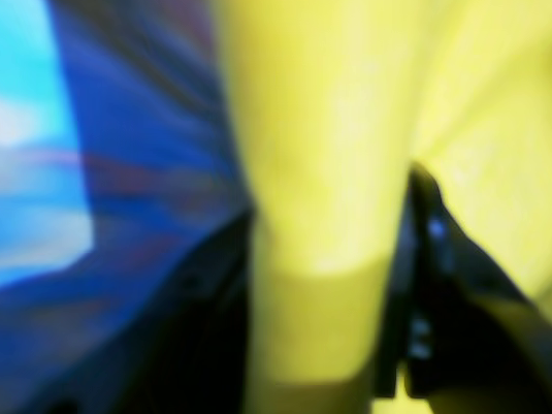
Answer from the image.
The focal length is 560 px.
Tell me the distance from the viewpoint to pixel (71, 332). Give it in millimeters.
Pixel (71, 332) sits about 112 millimeters away.
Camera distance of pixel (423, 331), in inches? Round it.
That's 4 inches.
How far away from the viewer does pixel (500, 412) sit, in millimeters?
Its depth is about 72 millimeters.
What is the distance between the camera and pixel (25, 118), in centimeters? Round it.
Depth: 10 centimeters.
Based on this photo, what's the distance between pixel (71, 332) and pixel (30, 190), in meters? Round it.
Straight line: 0.03 meters.
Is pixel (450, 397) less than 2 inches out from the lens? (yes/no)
No
